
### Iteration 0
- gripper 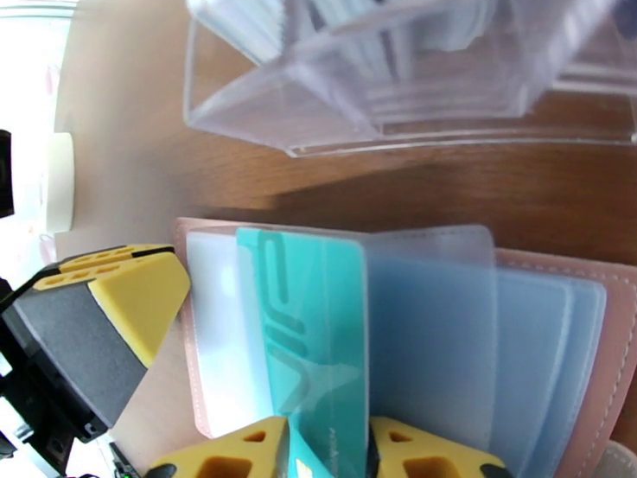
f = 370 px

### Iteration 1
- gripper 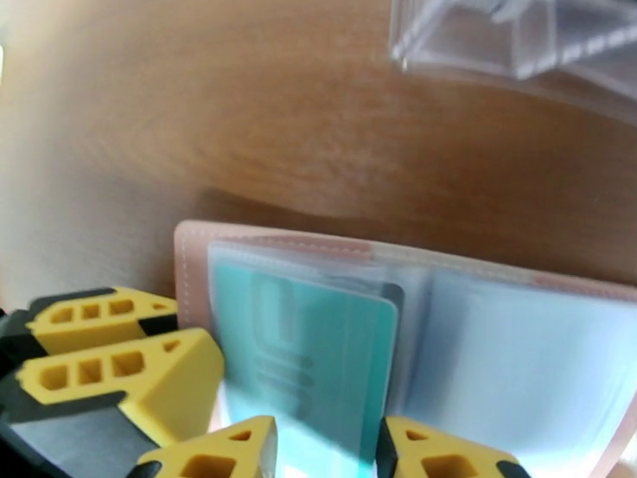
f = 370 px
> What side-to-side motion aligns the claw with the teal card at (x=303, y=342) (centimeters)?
1.2 cm left
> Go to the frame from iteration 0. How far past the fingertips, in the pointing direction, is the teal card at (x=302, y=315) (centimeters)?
0.7 cm
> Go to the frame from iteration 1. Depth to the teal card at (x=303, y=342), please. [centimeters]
9.2 cm
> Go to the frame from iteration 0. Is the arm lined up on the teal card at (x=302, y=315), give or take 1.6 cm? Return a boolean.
false
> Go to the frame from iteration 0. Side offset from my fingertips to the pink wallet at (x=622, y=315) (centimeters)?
5.8 cm right
